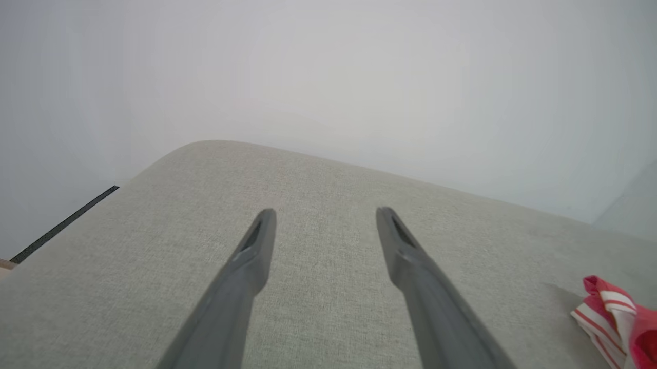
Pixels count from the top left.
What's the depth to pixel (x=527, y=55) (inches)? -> 18.5 in
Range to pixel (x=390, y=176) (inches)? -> 17.0 in
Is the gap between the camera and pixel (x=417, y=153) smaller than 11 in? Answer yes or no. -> no
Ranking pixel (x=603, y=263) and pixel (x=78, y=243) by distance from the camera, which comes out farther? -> pixel (x=603, y=263)
